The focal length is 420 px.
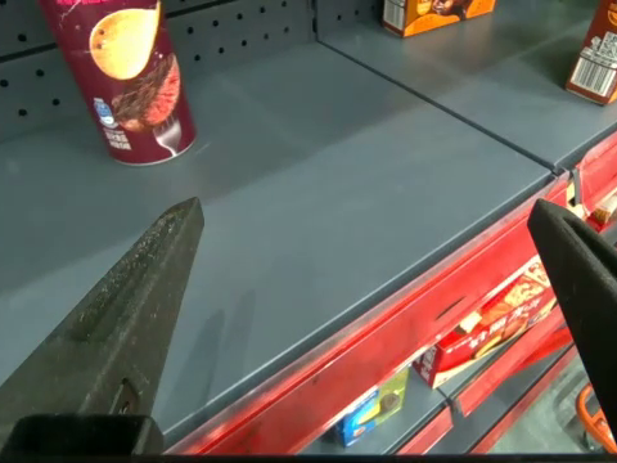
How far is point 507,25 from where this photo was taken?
1.395 ft

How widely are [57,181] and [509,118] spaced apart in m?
0.329

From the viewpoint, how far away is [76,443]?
62 mm

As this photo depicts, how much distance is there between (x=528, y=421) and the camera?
949 mm

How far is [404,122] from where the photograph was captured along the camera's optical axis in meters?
0.314

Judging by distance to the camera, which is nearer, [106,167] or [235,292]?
[235,292]

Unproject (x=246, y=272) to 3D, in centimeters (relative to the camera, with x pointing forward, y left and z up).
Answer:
(23.3, 3.4, -2.3)

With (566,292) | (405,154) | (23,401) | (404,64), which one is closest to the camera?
(23,401)

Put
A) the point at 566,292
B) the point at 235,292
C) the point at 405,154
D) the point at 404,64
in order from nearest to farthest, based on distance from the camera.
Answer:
the point at 566,292 < the point at 235,292 < the point at 405,154 < the point at 404,64

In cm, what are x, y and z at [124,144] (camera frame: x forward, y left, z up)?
(29.2, 12.4, 5.8)

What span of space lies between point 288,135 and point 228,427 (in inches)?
7.83

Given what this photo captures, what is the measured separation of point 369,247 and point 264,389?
9.7 cm

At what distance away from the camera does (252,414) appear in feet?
0.614

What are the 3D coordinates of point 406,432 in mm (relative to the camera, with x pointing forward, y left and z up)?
(549, -131, -268)

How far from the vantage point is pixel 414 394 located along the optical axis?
22.81 inches

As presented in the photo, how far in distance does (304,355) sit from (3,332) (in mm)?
153

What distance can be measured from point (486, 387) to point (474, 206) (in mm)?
485

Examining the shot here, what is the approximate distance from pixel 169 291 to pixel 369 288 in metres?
0.139

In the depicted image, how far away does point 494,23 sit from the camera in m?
0.427

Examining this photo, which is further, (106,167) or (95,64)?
(106,167)

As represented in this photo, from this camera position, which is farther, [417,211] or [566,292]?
[417,211]

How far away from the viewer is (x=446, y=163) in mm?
283

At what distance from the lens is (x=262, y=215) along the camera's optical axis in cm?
26.0
